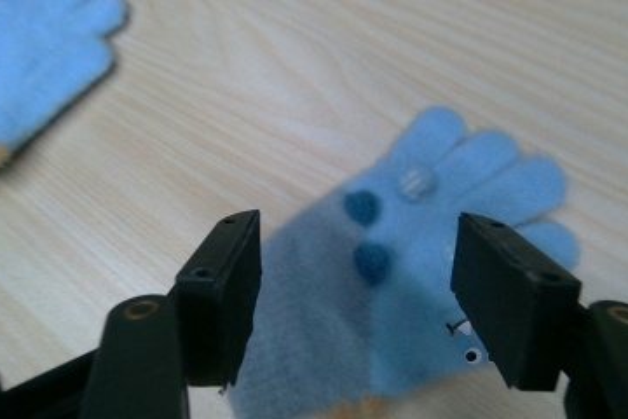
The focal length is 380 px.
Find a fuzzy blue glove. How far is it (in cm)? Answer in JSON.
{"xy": [363, 334], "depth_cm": 12.1}
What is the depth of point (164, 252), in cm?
14.8
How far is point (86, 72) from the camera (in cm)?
16.5
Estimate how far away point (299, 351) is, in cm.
12.0
